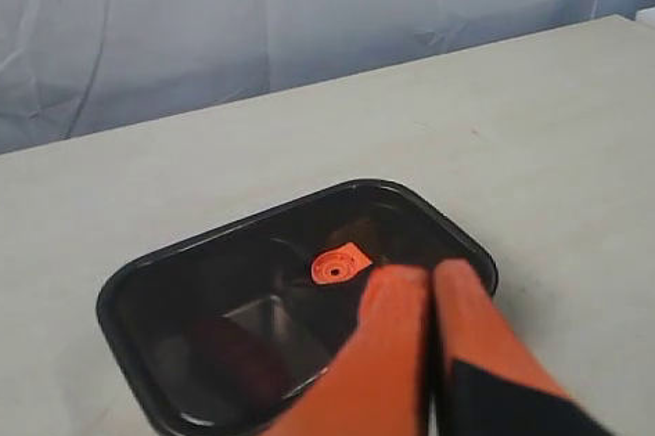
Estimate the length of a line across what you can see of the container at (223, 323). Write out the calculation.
Physical size ≈ 22.6 cm
Opposite edges: (130, 386), (429, 206)
Size in the image = √((429 - 130)² + (386 - 206)²) = 349 px
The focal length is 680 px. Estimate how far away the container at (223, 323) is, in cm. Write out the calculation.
Distance = focal length × physical size / size in the image = 680 × 22.6 / 349 = 44.0 cm
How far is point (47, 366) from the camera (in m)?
0.437
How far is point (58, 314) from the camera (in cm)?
47.3
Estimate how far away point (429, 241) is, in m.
0.477
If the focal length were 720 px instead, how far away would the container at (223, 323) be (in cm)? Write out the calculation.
Distance = focal length × physical size / size in the image = 720 × 22.6 / 349 = 46.6 cm
